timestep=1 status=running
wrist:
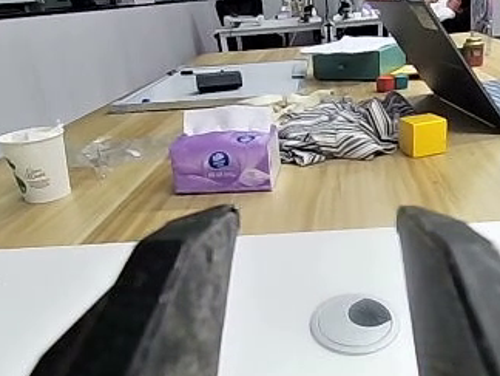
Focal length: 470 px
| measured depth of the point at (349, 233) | 400mm |
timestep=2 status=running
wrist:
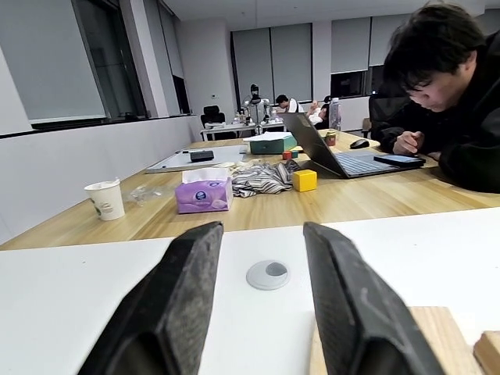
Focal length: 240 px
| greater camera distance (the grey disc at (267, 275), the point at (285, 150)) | the point at (285, 150) |
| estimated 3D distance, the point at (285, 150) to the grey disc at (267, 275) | 837mm |
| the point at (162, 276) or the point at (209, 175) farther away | the point at (209, 175) |
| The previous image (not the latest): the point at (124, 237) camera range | 492mm |
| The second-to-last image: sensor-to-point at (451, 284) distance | 65mm |
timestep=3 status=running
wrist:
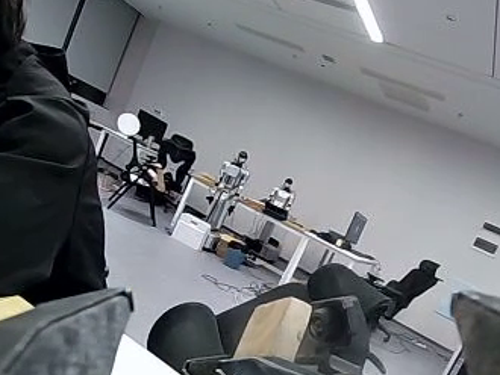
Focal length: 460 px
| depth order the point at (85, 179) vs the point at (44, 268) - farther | the point at (85, 179) |
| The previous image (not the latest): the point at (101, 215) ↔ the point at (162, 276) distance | 581mm |
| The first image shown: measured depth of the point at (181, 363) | 69mm |
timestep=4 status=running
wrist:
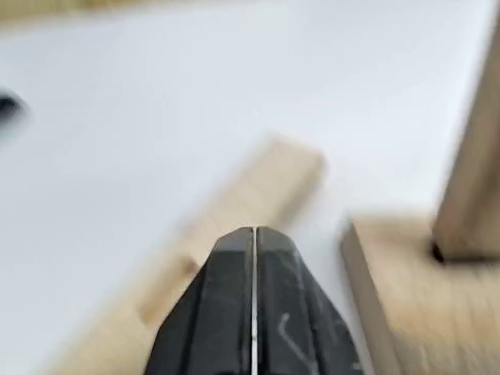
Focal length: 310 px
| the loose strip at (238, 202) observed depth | 163mm |
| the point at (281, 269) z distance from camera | 69mm |
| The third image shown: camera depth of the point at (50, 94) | 778mm |
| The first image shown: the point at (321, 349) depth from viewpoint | 285mm |
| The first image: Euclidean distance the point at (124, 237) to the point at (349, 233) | 231mm |
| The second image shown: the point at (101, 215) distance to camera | 541mm |
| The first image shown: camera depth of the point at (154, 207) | 546mm |
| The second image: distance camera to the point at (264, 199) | 579mm |
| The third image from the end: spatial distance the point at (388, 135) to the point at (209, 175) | 706mm |
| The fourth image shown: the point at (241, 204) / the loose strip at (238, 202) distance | 2mm |
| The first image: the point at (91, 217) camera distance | 543mm |
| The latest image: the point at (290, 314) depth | 60mm |
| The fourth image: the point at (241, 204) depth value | 163mm |
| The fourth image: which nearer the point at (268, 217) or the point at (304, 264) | the point at (304, 264) |
